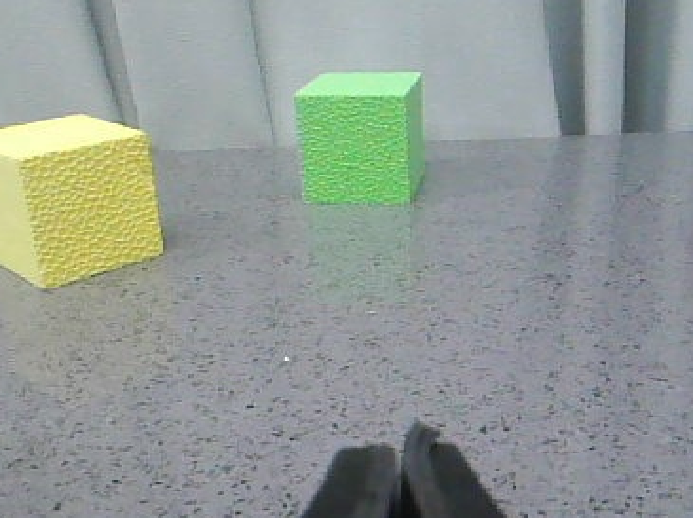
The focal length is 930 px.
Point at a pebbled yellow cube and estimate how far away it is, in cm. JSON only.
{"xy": [63, 185], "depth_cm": 40.3}
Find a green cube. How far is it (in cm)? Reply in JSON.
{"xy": [359, 118], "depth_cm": 48.9}
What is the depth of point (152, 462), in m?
0.283
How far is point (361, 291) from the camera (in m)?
0.398
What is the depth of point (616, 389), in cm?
31.2
